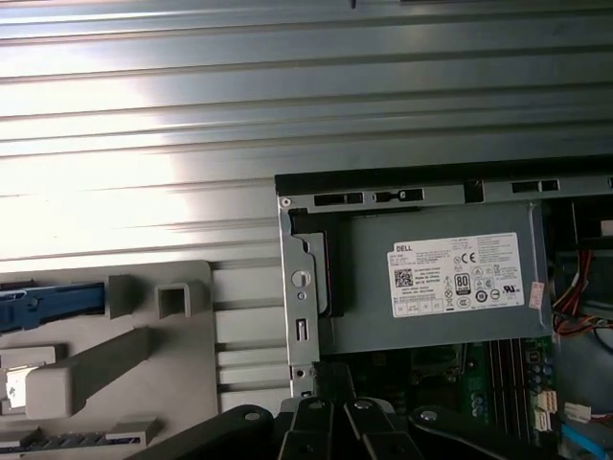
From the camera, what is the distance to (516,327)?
21.7cm

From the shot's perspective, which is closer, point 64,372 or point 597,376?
point 64,372

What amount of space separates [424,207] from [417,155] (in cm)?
18.7

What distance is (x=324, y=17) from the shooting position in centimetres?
38.8

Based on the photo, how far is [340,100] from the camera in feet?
1.260

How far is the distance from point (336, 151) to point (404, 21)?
15.5cm

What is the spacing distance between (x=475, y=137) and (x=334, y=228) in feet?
0.842

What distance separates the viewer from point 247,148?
1.245 feet

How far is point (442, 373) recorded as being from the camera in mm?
349

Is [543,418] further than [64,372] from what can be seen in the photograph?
Yes

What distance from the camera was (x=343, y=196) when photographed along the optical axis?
209 millimetres

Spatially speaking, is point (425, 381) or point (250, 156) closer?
point (425, 381)

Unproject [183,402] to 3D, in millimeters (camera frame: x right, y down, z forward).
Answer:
(-118, 161, 360)

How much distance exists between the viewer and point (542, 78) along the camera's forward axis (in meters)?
0.390

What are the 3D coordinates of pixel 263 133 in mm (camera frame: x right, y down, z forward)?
(-43, -102, 381)

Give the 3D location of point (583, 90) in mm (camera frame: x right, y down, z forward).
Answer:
(290, -151, 391)

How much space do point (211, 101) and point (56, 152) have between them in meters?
0.163

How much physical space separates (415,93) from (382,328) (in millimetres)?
270

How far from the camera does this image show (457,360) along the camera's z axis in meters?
0.346

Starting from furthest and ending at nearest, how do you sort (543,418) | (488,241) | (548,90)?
(548,90) → (543,418) → (488,241)

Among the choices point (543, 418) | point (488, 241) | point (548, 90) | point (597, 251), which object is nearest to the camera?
point (488, 241)

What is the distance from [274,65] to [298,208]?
23.9 cm

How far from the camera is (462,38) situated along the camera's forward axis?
0.390 metres
